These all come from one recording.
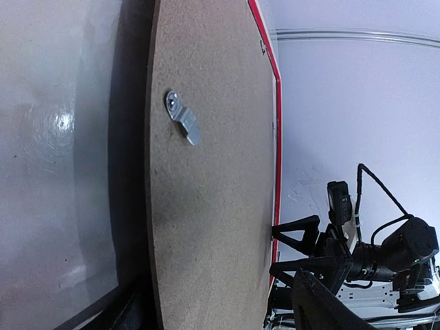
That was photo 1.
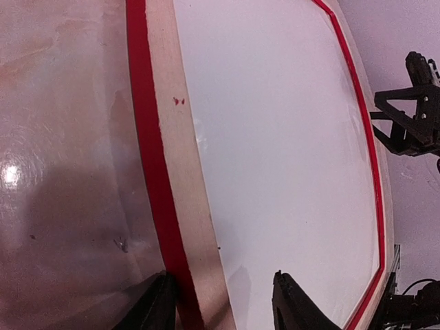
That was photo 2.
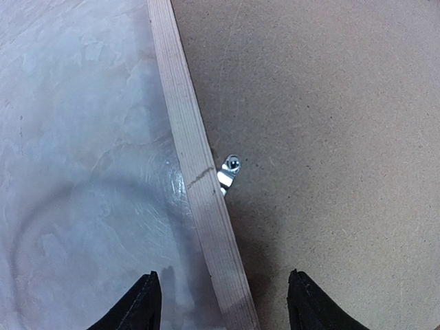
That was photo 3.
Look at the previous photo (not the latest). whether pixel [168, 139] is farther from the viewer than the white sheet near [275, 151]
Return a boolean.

false

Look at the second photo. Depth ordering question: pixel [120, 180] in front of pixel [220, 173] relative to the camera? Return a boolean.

true

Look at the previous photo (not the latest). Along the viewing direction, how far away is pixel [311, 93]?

21.2 centimetres

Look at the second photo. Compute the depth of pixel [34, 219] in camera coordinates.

6.6 centimetres

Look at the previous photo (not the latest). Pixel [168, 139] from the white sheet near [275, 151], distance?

8.6 centimetres

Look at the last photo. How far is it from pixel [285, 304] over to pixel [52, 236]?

13.5 centimetres

